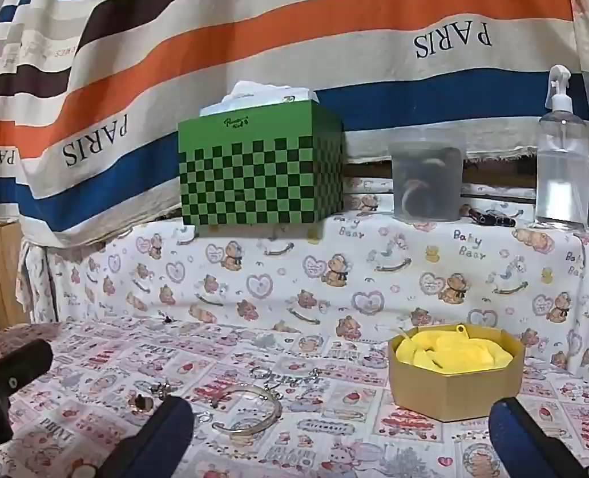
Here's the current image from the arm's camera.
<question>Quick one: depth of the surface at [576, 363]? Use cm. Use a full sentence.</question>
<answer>Along the camera's viewing axis, the surface at [576, 363] is 27.2 centimetres out.</answer>
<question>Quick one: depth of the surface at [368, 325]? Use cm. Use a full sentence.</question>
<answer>Along the camera's viewing axis, the surface at [368, 325] is 38.7 centimetres out.</answer>
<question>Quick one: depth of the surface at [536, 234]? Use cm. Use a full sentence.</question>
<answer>Along the camera's viewing axis, the surface at [536, 234] is 30.3 centimetres out.</answer>
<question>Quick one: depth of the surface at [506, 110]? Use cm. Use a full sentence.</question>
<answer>Along the camera's viewing axis, the surface at [506, 110] is 35.6 centimetres out.</answer>
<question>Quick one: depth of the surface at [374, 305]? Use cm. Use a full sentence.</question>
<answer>Along the camera's viewing axis, the surface at [374, 305] is 37.9 centimetres out.</answer>
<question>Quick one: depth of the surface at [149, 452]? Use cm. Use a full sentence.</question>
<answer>Along the camera's viewing axis, the surface at [149, 452] is 7.0 centimetres out.</answer>
